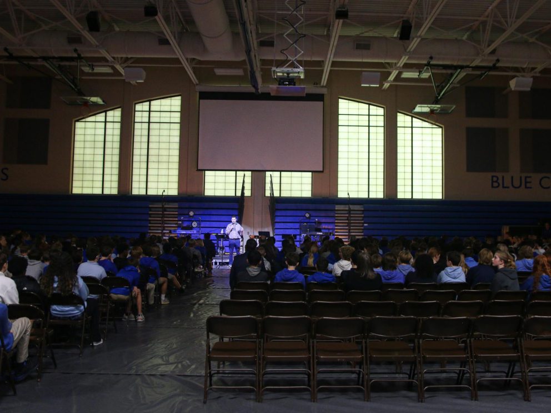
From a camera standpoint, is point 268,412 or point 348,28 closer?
point 268,412

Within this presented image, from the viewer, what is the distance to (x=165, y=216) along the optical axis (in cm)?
1848

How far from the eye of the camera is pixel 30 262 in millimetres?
7020

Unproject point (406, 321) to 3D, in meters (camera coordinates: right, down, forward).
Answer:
(1.25, 1.09, 4.44)

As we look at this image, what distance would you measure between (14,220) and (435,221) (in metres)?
16.7

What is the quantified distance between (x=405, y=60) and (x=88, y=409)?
13731mm

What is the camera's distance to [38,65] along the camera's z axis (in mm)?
18465

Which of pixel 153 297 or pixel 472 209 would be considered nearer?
pixel 153 297

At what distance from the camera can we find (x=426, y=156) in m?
19.4

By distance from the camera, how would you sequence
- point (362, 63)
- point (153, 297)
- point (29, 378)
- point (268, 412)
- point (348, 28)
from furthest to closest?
point (362, 63), point (348, 28), point (153, 297), point (29, 378), point (268, 412)

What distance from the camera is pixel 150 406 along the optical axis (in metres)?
4.21

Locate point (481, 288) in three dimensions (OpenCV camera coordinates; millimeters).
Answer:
(2776, 1109, 6278)

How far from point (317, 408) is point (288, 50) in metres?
12.6

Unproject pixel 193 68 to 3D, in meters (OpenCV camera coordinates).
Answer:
(-3.33, -5.65, 19.13)

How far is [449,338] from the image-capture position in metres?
5.46

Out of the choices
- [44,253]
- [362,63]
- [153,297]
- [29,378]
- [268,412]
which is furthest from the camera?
[362,63]

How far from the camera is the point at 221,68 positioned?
16.2 metres

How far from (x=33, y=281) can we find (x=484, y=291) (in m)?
5.59

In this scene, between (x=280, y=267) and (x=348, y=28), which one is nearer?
(x=280, y=267)

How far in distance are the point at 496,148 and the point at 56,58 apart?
55.0 feet

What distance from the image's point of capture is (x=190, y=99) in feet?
63.1

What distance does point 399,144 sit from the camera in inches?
763

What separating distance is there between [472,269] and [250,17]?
8.27 meters
